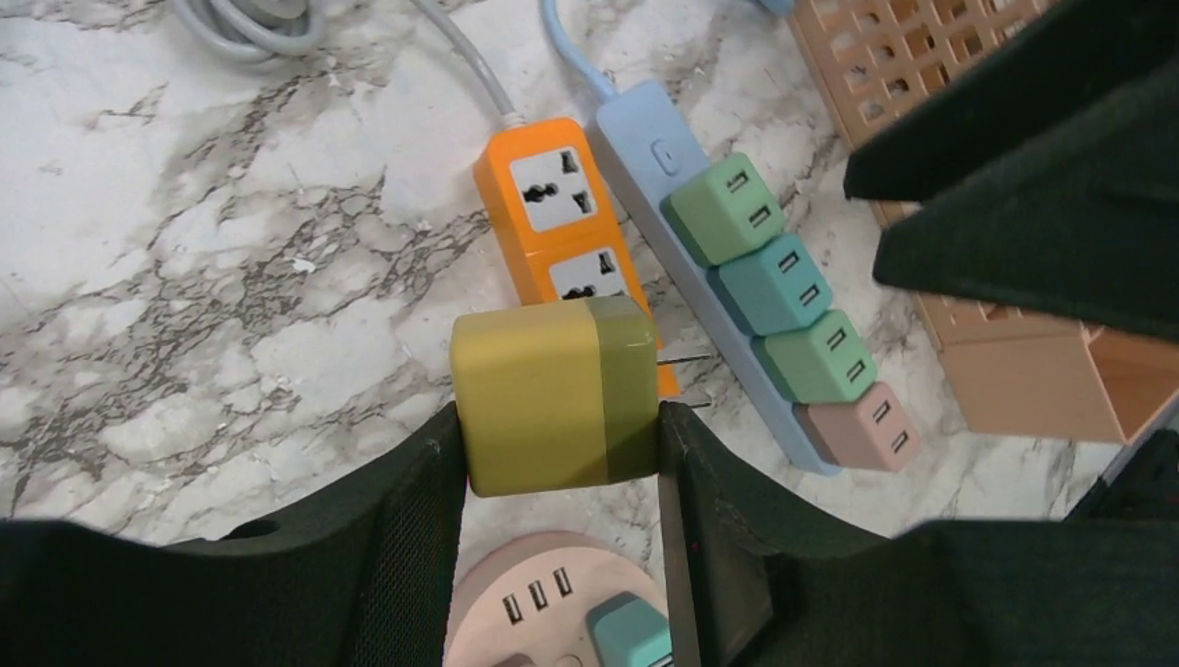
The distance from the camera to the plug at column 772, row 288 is 266 millimetres.
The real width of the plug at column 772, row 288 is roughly 47 millimetres.
